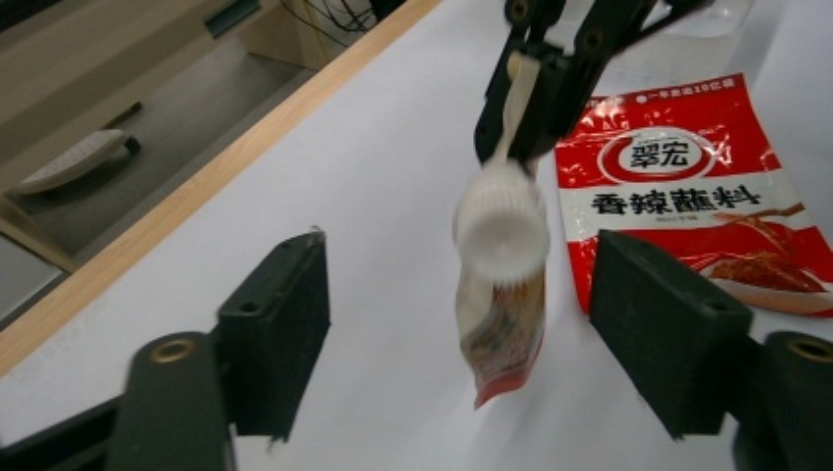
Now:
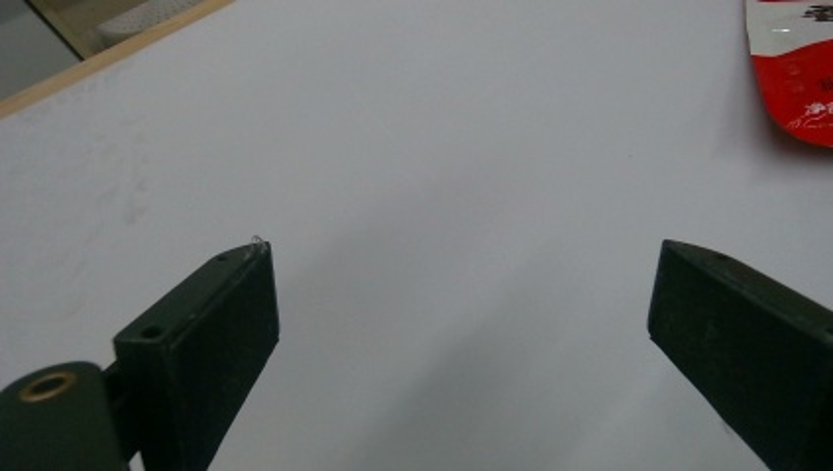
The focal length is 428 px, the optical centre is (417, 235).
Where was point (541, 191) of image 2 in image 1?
[455, 377]
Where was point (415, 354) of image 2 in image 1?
out of view
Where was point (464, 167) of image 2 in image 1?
[401, 366]
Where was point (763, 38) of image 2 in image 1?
[572, 225]
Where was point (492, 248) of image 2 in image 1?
[432, 432]
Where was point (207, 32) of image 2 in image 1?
[166, 259]
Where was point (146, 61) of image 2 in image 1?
[118, 298]
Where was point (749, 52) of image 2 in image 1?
[565, 237]
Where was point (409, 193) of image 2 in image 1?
[367, 396]
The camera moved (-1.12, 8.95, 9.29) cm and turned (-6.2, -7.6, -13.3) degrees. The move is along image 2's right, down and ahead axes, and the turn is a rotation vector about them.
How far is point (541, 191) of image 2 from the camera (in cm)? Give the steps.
Same point in image 1: (455, 377)
Lens distortion: small
Corrected for the turn = (455, 377) rotated by (6.2, 7.6, 13.3) degrees = (482, 341)
Shift in y = 341 − 191 = 150 px
Pixels from centre = 341 − 235 = 106 px
Depth = (focal length × move down − pixels from centre × move ahead) ÷ shift = (428 × 8.95 − 106 × 9.29) ÷ 150 = (3830.6 − 984.74) ÷ 150 = 2845.86 ÷ 150 = 19.0 cm
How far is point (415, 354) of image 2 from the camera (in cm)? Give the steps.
Same point in image 1: out of view, so can't triangulate
Depth ≈ 15.7 cm
